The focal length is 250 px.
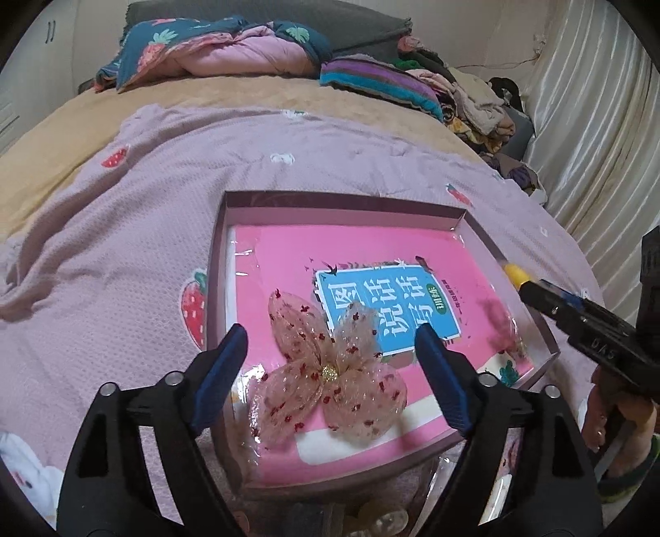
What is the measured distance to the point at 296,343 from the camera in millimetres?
144

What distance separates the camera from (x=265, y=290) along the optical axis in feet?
0.63

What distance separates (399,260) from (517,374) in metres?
0.18

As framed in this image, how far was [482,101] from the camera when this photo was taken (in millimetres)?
1213

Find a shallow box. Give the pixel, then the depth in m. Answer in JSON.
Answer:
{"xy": [481, 226], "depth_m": 0.287}

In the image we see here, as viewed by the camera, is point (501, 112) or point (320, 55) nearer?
point (320, 55)

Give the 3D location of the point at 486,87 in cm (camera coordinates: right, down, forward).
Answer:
(117.6, -131.0, 128.3)

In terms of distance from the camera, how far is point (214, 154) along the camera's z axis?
11.55 inches

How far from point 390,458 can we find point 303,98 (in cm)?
80.6

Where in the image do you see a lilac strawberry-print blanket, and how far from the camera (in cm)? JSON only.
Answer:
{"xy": [124, 248], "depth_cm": 17.0}

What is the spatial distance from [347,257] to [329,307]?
60mm

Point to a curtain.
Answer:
(598,124)

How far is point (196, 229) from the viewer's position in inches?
8.17

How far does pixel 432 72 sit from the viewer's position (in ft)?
3.86

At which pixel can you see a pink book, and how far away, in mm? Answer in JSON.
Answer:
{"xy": [289, 256], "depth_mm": 222}

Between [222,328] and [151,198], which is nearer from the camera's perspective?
[222,328]

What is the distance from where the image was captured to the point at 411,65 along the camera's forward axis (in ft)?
4.07

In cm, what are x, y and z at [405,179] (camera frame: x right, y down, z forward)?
(12.1, -13.3, 37.8)

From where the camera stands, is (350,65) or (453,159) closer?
(453,159)

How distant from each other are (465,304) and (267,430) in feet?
0.72

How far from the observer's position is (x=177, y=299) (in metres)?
0.17
